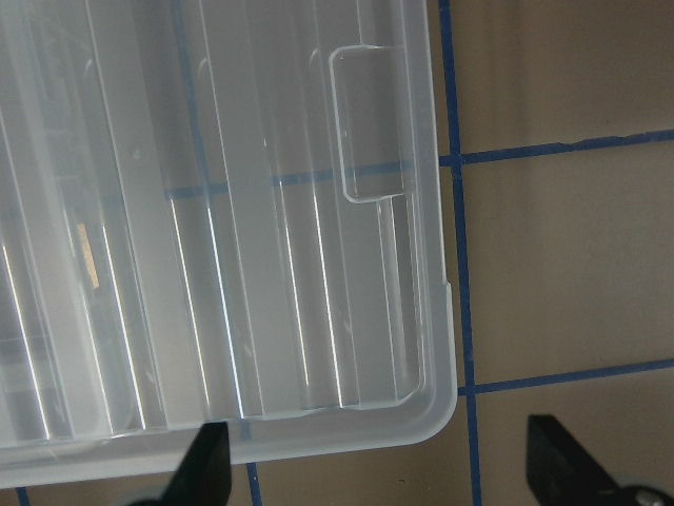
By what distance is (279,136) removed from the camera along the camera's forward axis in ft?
1.483

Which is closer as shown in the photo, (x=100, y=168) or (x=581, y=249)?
(x=100, y=168)

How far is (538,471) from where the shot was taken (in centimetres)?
13.8

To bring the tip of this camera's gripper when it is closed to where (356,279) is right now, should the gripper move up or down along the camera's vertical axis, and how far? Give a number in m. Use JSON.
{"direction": "up", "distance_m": 0.031}

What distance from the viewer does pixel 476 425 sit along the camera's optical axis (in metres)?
0.518

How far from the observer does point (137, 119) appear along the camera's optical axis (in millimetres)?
441

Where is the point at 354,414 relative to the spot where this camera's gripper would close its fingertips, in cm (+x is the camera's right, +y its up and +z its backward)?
(-0.2, -5.0, -16.8)

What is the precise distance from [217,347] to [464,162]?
300mm

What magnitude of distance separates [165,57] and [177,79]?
2.1cm

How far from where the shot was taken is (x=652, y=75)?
0.458 metres

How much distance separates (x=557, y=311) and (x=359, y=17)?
1.127ft

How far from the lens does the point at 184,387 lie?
49.1cm

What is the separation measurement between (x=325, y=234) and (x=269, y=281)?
7.2cm

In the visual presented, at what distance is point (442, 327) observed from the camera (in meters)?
0.310

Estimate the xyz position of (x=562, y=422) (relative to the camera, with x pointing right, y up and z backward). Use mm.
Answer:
(239, -181, -522)

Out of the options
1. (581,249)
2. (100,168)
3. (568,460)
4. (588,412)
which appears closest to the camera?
(568,460)

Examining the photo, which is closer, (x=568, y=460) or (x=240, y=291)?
(x=568, y=460)

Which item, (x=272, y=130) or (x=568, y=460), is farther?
(x=272, y=130)

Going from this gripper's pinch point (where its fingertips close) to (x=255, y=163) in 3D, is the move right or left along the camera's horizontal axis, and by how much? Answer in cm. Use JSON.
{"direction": "left", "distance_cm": 9.0}

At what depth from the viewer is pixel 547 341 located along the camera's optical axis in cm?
50.4

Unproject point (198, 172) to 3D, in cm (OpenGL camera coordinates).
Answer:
(-13.0, 7.5, -45.3)

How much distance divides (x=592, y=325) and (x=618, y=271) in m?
0.060

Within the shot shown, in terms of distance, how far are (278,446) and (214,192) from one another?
23.9 centimetres

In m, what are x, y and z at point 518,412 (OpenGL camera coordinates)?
(0.190, -0.169, -0.518)

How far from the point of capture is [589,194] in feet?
1.564

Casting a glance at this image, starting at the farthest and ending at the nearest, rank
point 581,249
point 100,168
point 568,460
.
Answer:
point 581,249, point 100,168, point 568,460

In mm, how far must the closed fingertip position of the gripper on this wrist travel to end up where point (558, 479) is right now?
57
